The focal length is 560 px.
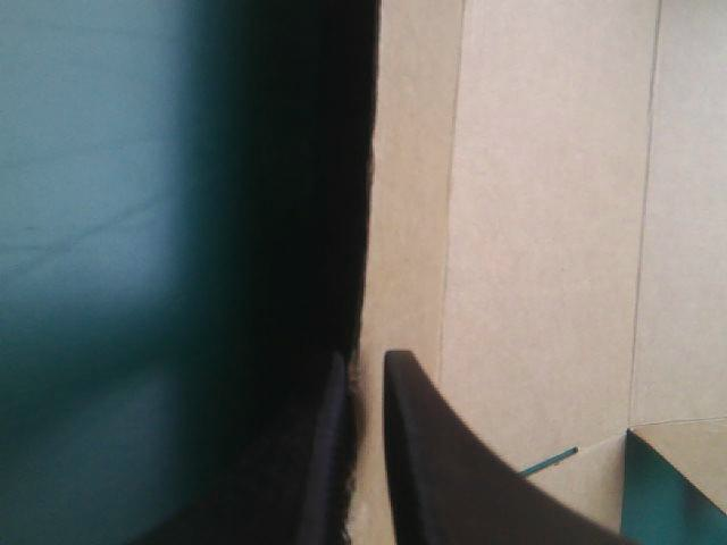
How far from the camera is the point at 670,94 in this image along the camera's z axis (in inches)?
12.54

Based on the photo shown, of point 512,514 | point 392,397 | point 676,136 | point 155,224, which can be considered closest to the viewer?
point 512,514

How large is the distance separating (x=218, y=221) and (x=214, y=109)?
0.03 metres

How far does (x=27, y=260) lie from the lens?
4.84 inches

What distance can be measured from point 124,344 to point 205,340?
2.1 centimetres

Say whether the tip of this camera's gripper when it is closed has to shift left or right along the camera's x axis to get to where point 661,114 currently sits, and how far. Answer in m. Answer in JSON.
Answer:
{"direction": "right", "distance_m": 0.166}

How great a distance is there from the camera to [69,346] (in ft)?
0.42

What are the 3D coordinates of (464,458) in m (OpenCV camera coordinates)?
(0.014, 0.029, 0.077)

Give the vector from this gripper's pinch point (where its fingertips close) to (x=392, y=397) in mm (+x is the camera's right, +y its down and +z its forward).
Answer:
(4, -5, -23)

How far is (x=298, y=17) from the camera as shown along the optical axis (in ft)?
0.54

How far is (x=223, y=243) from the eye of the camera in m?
0.15

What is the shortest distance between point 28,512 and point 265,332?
0.07 meters

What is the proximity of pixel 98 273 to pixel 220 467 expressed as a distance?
0.208ft

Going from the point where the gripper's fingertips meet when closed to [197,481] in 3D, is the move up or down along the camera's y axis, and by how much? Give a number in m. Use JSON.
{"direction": "down", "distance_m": 0.032}

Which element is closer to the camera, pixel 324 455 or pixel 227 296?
pixel 324 455

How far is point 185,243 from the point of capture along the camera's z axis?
5.75 inches

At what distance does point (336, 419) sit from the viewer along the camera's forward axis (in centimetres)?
9.2

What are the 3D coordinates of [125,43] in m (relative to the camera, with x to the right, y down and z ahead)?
(-0.055, -0.047, 0.133)

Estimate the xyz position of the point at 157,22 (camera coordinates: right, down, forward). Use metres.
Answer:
(-0.049, -0.054, 0.138)

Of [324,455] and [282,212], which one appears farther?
[282,212]

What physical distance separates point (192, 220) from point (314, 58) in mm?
63

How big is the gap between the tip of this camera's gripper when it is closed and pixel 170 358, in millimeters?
56

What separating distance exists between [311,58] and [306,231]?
52 millimetres

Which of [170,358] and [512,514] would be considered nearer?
[512,514]

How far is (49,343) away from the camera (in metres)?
0.13

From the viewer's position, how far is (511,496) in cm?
6.7

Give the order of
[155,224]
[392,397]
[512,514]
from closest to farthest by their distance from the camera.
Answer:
[512,514]
[392,397]
[155,224]
